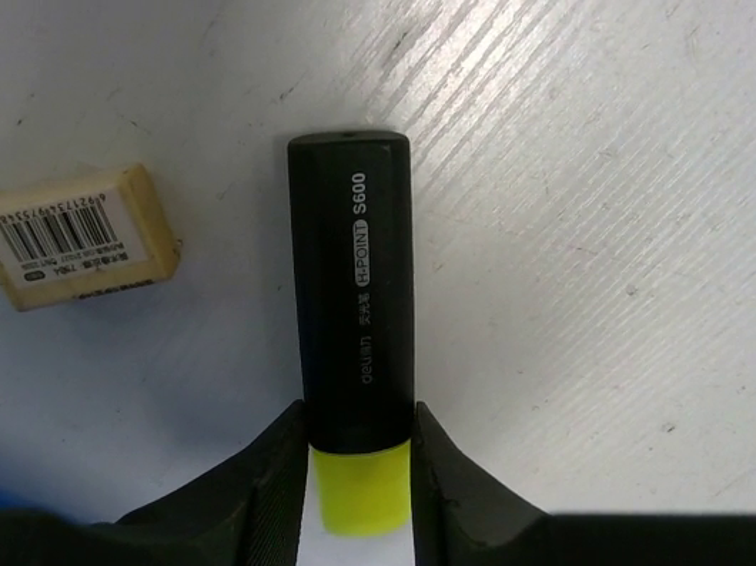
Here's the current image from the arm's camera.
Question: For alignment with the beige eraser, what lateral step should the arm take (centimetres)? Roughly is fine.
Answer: Left by 5 centimetres.

